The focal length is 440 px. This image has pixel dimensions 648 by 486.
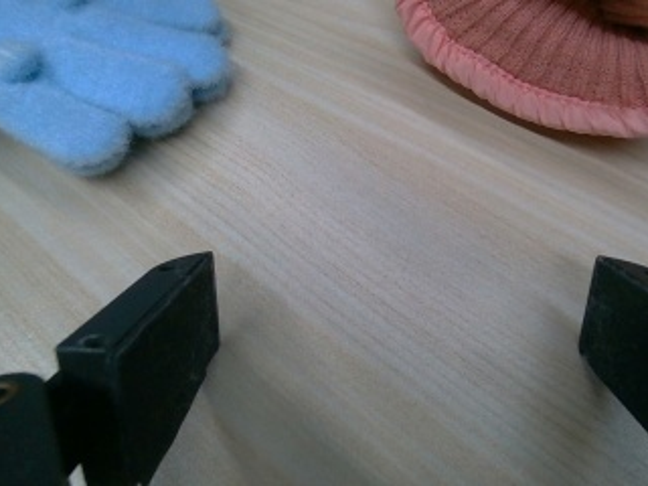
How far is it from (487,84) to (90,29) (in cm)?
12.3

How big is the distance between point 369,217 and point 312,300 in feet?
0.09

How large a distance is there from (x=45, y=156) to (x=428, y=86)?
0.368 ft

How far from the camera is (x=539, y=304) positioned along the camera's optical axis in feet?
0.34

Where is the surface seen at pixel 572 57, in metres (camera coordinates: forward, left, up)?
(0.116, -0.068, 0.051)

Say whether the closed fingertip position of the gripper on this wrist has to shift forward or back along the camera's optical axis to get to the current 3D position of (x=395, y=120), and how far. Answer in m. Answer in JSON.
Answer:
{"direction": "forward", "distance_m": 0.022}

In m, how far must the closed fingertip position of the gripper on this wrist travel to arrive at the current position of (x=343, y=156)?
0.04

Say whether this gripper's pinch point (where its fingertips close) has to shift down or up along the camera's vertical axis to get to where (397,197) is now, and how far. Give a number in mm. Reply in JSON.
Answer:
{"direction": "up", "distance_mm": 19}

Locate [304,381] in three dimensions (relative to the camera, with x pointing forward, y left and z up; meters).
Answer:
(0.099, 0.004, -0.031)

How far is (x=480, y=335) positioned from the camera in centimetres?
10.0

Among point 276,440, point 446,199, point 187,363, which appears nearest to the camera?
point 187,363

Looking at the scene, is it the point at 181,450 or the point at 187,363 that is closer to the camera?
the point at 187,363

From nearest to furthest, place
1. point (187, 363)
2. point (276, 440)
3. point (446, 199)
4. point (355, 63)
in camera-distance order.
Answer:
point (187, 363) → point (276, 440) → point (446, 199) → point (355, 63)

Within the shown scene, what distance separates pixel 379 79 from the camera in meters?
0.14

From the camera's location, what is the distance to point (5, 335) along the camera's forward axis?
10.9 cm

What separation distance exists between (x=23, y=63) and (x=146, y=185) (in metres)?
0.05

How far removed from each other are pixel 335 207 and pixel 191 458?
0.07m

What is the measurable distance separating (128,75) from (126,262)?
0.181 feet

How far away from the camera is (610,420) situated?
90 mm

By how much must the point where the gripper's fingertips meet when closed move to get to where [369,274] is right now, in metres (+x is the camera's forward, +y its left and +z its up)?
(-0.002, 0.005, -0.001)

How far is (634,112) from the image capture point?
0.11 m

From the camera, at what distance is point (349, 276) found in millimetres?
110

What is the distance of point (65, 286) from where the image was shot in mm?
114

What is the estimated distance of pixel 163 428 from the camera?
66 millimetres

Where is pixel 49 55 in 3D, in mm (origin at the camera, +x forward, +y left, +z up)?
(134, 80, 55)

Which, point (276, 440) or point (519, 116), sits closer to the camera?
point (276, 440)
